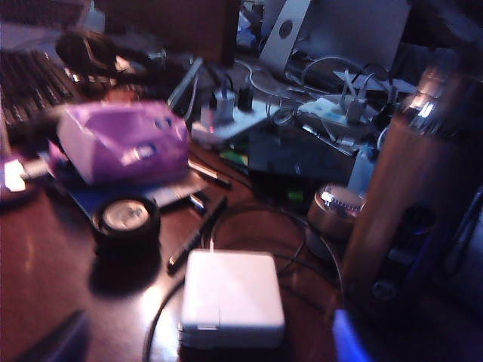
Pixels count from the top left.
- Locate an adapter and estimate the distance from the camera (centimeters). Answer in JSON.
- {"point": [232, 298], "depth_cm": 27.6}
